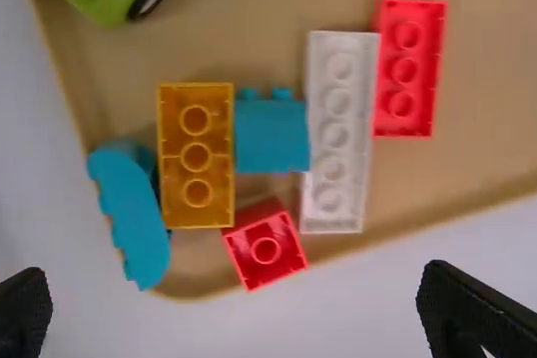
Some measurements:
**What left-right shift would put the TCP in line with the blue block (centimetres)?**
1.6 right

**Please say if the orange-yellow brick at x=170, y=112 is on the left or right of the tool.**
left

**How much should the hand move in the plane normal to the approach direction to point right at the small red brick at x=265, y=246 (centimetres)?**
1.5 right; 5.3 down

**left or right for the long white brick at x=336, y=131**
right

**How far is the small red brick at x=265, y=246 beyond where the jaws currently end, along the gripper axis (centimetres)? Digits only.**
7.6

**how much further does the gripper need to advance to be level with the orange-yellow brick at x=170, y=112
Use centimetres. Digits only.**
8.8

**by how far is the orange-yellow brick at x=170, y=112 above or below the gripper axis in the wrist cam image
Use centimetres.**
1.1 up

